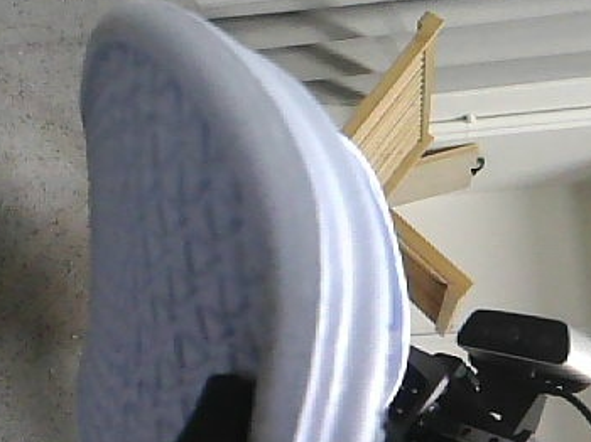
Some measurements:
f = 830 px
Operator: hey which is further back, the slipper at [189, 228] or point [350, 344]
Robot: slipper at [189, 228]
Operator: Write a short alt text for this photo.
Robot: Close-up of a pale shoe sole
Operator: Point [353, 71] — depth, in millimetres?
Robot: 1234
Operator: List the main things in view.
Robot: A pale shoe or slipper, light wooden furniture, a black device with a cable, a speckled floor and a pale wall.
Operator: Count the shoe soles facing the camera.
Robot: Just one
